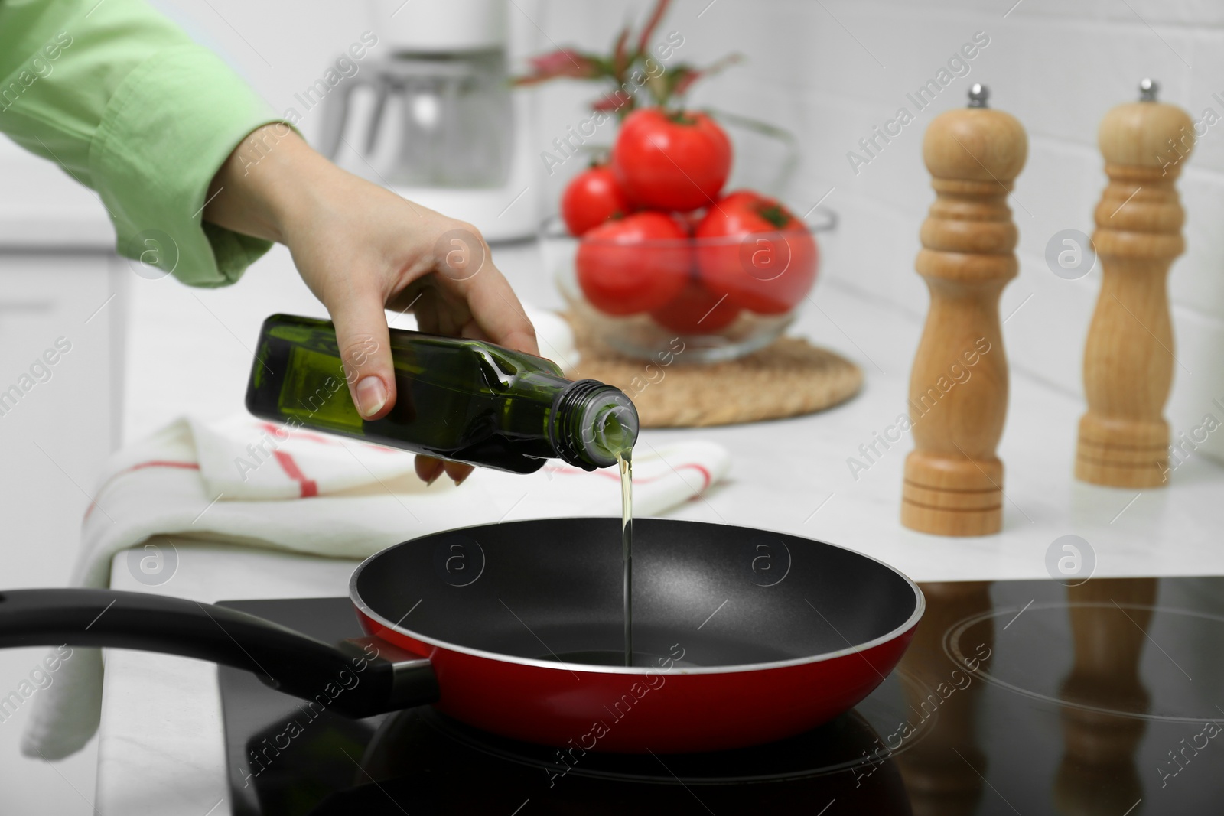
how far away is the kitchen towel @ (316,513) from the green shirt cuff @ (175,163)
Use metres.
0.178m

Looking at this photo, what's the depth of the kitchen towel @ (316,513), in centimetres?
93.8cm

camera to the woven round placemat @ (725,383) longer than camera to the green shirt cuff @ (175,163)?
yes

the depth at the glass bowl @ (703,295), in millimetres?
1263mm

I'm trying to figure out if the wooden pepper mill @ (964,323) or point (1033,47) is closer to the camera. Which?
the wooden pepper mill @ (964,323)

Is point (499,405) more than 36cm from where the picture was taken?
yes

